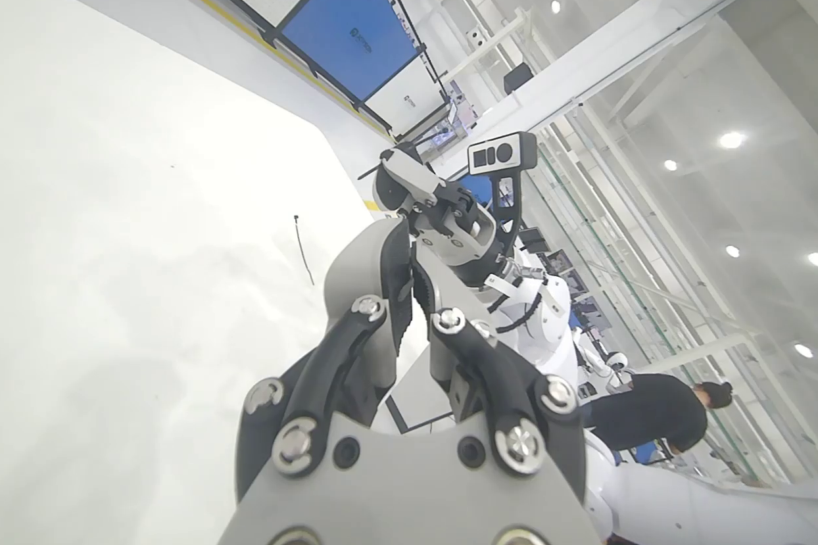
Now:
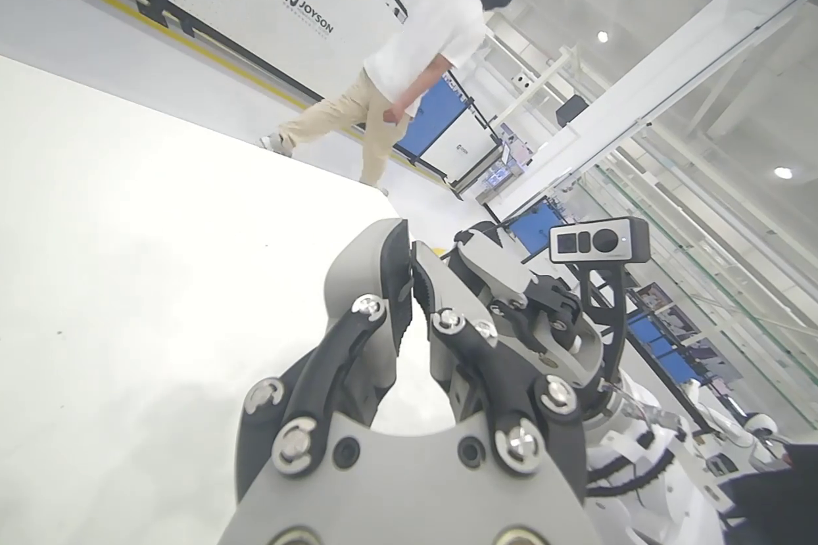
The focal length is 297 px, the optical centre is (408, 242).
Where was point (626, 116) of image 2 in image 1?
[563, 93]
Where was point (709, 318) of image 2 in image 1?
[596, 280]
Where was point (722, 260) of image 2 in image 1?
[614, 233]
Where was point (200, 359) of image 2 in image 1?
[88, 288]
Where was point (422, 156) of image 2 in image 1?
[367, 102]
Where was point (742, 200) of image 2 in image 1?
[640, 184]
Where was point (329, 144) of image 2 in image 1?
[259, 68]
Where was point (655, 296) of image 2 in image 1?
[560, 261]
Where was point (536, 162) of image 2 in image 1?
[480, 127]
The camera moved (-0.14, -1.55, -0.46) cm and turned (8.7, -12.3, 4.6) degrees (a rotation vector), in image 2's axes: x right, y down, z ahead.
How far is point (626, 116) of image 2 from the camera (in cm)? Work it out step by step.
Same point in image 1: (563, 93)
Lens distortion: small
Corrected for the turn = (563, 93) rotated by (-8.7, 12.3, -4.6) degrees = (628, 114)
Disparity in x = 628 - 626 = 2 px, too small to triangulate
Estimated depth ≈ 287.9 cm
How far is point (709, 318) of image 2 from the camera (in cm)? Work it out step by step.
Same point in image 1: (596, 280)
Lens distortion: small
Corrected for the turn = (596, 280) rotated by (-8.7, 12.3, -4.6) degrees = (715, 317)
Disparity in x = 715 - 709 = 6 px, too small to triangulate
Estimated depth ≈ 411.6 cm
